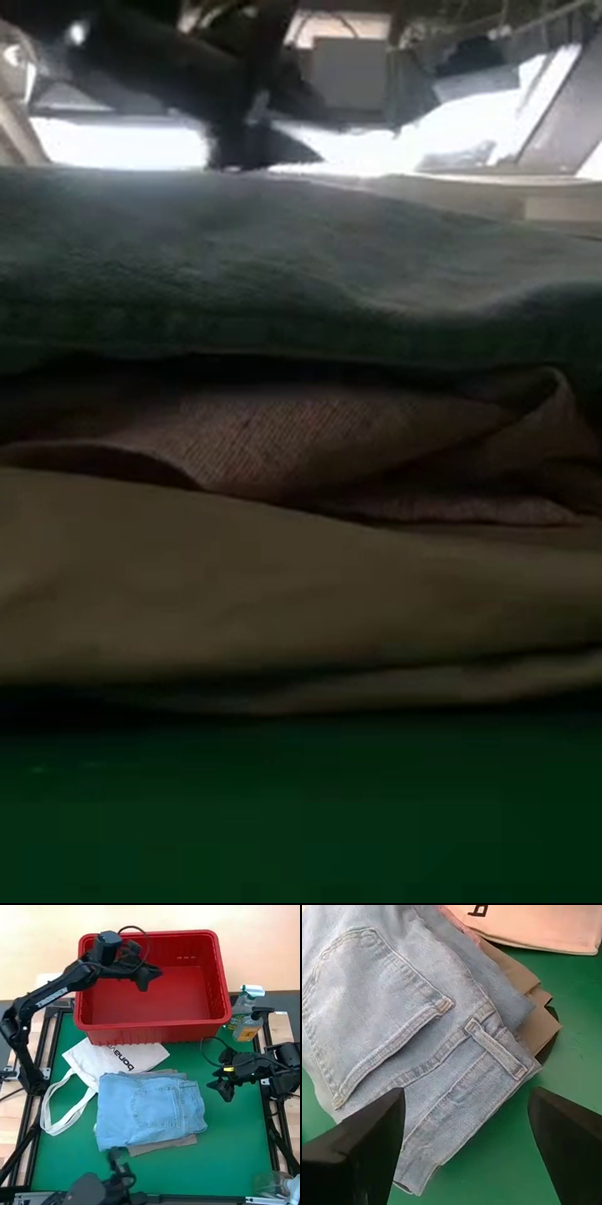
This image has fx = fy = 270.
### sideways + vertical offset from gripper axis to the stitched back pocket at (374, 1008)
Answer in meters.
left: 0.081 m / up: 0.006 m

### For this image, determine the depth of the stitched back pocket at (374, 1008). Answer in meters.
0.269 m

